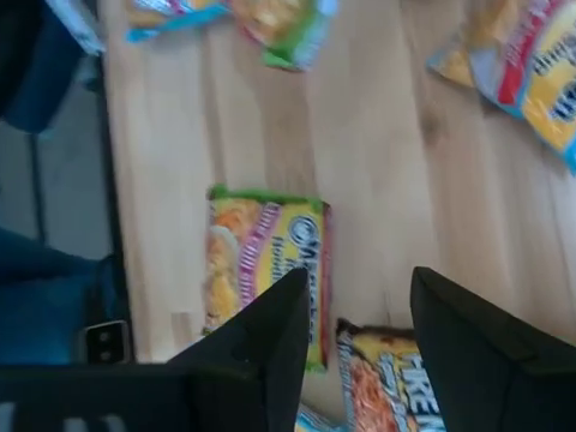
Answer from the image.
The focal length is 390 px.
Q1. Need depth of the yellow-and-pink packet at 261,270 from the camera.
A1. 29.9 centimetres.

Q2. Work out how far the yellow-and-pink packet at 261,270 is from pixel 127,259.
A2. 19.2 centimetres.

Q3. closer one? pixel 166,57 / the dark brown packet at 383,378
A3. The dark brown packet at 383,378.

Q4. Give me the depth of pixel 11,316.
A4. 42.4 centimetres.

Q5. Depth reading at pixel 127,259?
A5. 42.3 centimetres.

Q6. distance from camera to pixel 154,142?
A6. 40.8 centimetres.

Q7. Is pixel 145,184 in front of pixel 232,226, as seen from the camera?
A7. No.

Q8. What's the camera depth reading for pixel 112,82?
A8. 44.1 centimetres.

